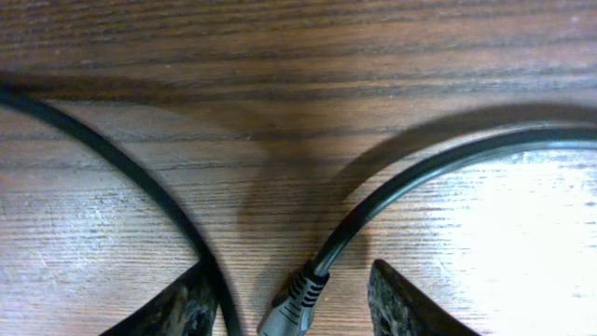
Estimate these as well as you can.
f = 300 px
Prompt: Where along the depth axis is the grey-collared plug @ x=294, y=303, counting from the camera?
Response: 103 mm.

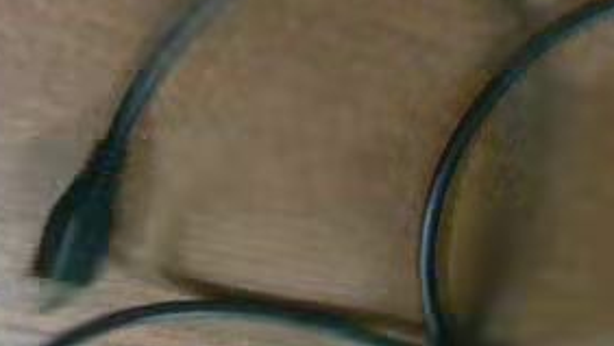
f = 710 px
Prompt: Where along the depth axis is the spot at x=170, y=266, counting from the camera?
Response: 228 mm.

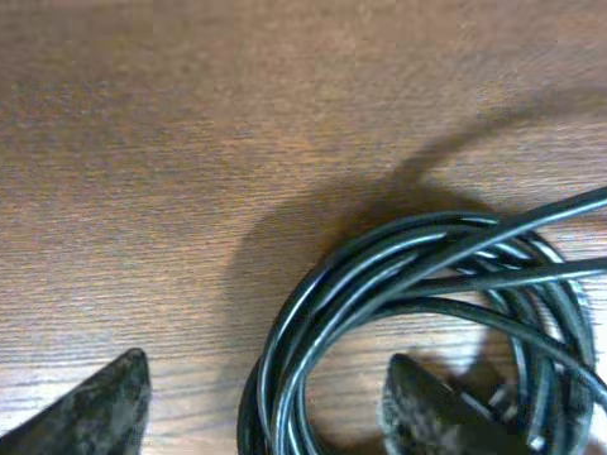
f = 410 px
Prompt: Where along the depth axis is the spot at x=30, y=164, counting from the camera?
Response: 150 mm.

